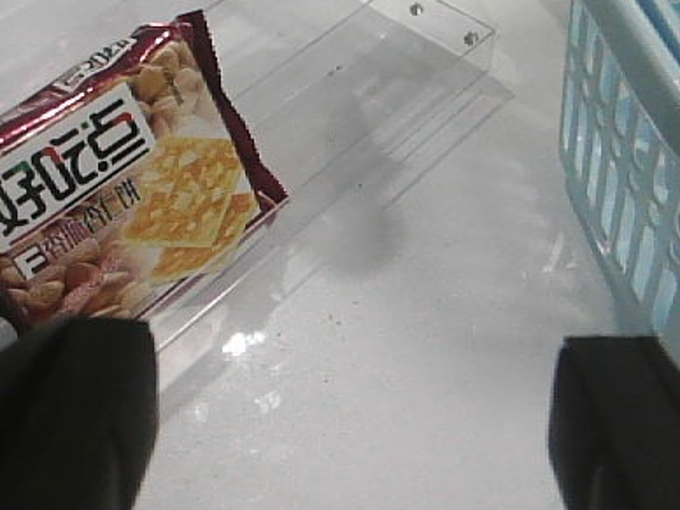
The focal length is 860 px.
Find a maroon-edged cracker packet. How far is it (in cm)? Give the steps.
Location: (121, 183)
Edges: (40, 91), (169, 294)
Size in pixels = √((169 - 40)² + (294 - 91)²) = 241 px
True size ≈ 11.4 cm
Distance from the camera = focal length × true size / size in pixels = 860 × 11.4 / 241 = 40.7 cm
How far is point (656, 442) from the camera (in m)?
0.088
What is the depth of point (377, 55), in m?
0.554
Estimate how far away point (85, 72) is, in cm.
36.8
